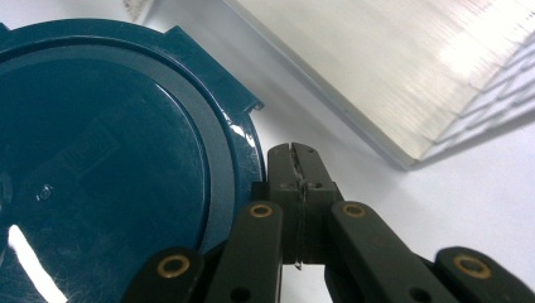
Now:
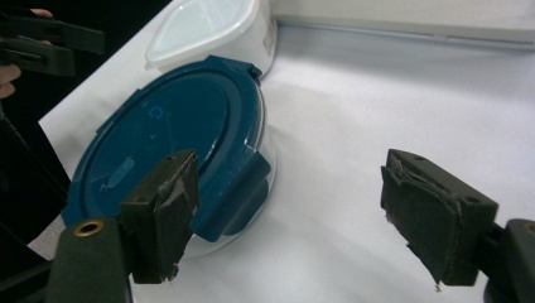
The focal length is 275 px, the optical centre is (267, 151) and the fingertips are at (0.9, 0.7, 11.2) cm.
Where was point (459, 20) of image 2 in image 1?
[363, 103]
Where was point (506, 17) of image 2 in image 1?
[400, 125]
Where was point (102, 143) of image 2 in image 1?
out of view
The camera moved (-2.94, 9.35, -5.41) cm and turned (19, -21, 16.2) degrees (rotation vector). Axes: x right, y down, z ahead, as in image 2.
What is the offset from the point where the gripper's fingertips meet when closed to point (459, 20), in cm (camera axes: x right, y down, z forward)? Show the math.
In image 1: (363, 103)
Lens distortion: small
Corrected for the turn = (363, 103) rotated by (-19, 21, -16.2) degrees = (486, 148)
Shift in y = 148 - 20 = 128 px
Pixels from centre = 148 - 151 = -3 px
Depth = (focal length * move down - pixels from centre * move ahead) / shift = (275 * 9.35 - (-3) * (-5.41)) / 128 = (2571.25 - 16.23) / 128 = 2555.02 / 128 = 20.0 cm
Right of the camera ≈ 14.2 cm
Down from the camera ≈ -9.5 cm
From the fingertips = (right, down, depth) - fingertips = (14.2, -9.5, 20.0) - (0.9, 0.7, 11.2) = (13.3, -10.2, 8.8) cm
If I closed now, would that point be between the fingertips? no
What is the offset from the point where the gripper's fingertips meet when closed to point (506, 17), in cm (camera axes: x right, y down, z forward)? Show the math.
In image 1: (400, 125)
Lens distortion: small
Corrected for the turn = (400, 125) rotated by (-19, 21, -16.2) degrees = (555, 158)
Shift in y = 158 - 17 = 141 px
Pixels from centre = 158 - 151 = 7 px
Depth = (focal length * move down - pixels from centre * move ahead) / shift = (275 * 9.35 - 7 * (-5.41)) / 141 = (2571.25 - (-37.87)) / 141 = 2609.12 / 141 = 18.5 cm
Right of the camera = (x - centre x) * depth / focal length = (506 - 267) * 18.5 / 275 = 16.1 cm
Down from the camera = (y - centre y) * depth / focal length = (17 - 151) * 18.5 / 275 = -9.0 cm
From the fingertips = (right, down, depth) - fingertips = (16.1, -9.0, 18.5) - (0.9, 0.7, 11.2) = (15.2, -9.7, 7.3) cm
If I closed now, would that point be between the fingertips? no
